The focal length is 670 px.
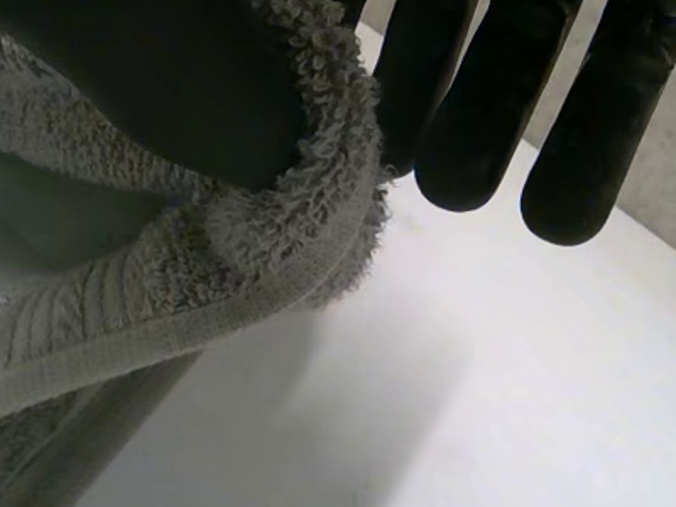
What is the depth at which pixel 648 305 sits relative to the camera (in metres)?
0.496

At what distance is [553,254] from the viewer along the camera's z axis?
48.9 centimetres

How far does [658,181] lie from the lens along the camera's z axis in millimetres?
628

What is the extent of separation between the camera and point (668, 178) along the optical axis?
62.3 centimetres

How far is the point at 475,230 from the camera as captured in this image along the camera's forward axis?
458mm

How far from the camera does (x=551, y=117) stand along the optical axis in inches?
25.62

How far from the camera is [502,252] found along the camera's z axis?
0.454 m

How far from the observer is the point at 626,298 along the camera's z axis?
491mm

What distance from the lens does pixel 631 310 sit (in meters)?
0.481
